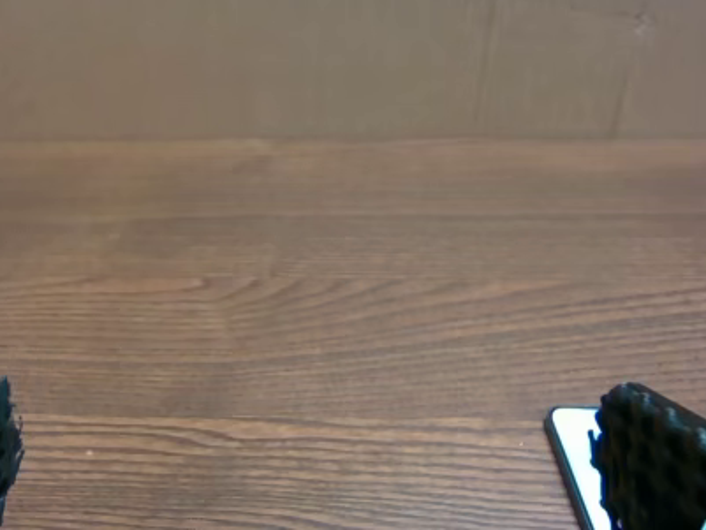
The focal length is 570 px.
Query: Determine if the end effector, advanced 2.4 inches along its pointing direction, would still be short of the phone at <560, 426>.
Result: yes
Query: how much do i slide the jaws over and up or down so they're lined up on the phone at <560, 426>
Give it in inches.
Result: right by 5.2 inches and down by 5.6 inches
